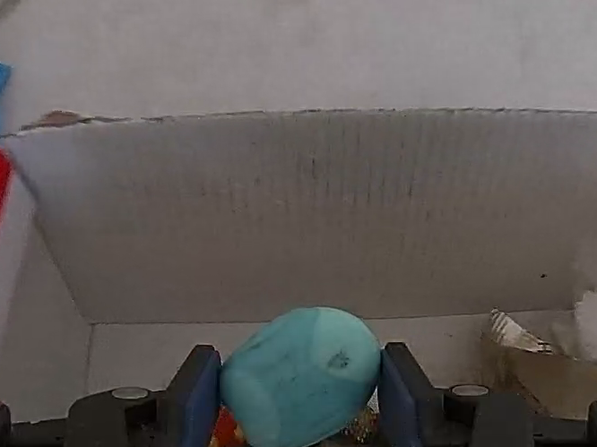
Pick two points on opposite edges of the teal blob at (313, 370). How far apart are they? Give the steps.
Actual size ≈ 3.6 cm
Opposite edges: (235, 419), (373, 334)
Size in the image = √((373 − 235)² + (419 − 334)²) = 162 px
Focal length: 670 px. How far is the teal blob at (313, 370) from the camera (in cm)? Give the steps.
Distance = focal length × actual size ÷ size in the image = 670 × 3.6 ÷ 162 = 14.9 cm
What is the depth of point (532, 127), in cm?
18.6
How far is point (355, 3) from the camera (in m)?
0.394
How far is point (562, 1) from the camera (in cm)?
39.9
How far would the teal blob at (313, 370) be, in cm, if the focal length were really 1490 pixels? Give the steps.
Distance = focal length × actual size ÷ size in the image = 1490 × 3.6 ÷ 162 = 33.1 cm
